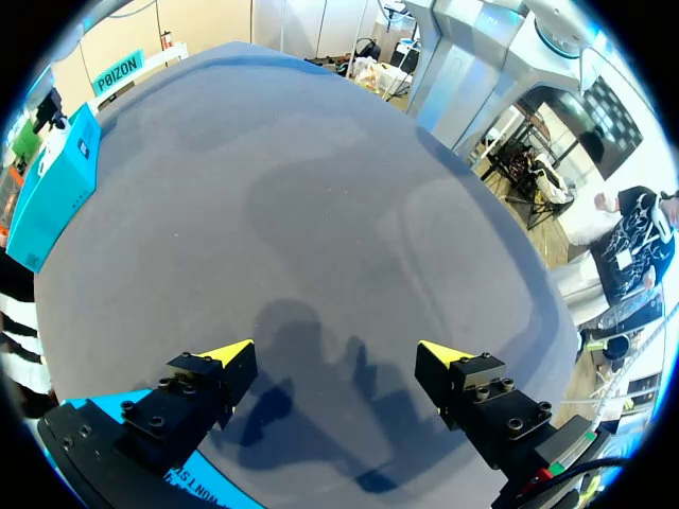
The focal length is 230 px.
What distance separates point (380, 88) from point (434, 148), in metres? 2.133 metres
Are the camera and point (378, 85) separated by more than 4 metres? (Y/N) N
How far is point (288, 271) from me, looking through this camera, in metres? 0.246 metres
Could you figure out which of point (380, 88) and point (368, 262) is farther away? Point (380, 88)
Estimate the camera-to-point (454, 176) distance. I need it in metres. 0.356 metres
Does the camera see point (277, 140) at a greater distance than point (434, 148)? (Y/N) N
